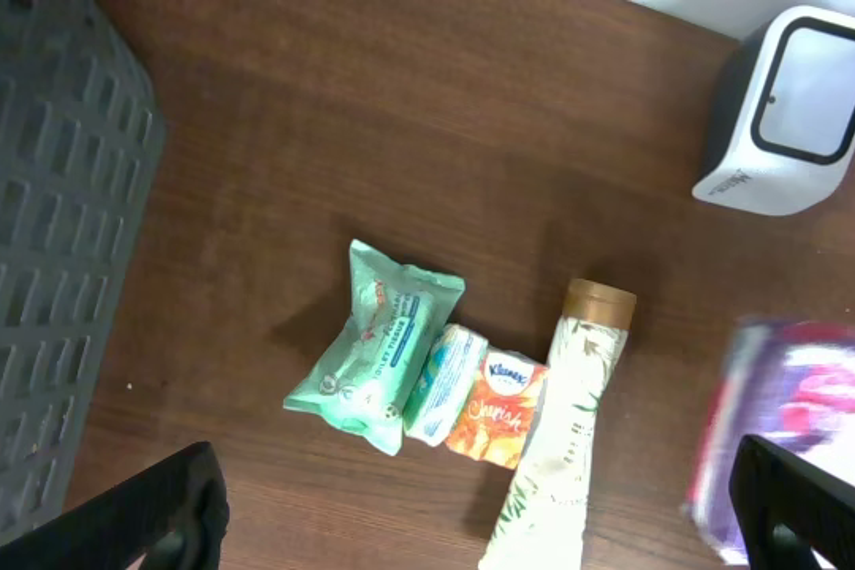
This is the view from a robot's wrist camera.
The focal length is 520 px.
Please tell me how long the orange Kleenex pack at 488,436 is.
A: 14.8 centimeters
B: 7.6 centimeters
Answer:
B
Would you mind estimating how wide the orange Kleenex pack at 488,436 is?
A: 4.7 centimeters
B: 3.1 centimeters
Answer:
A
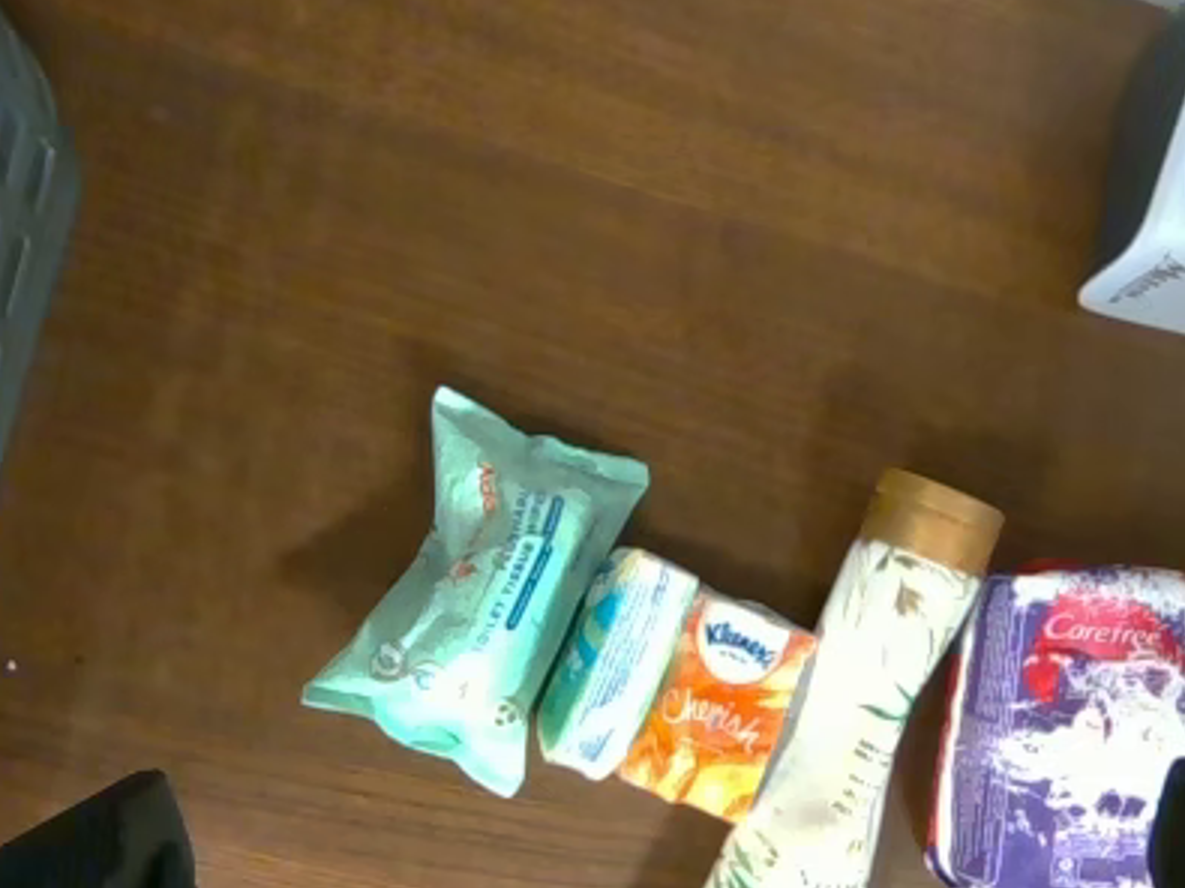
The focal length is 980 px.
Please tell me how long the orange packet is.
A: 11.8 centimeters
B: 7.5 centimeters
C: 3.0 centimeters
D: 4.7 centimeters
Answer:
B
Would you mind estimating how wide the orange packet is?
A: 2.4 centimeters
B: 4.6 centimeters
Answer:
B
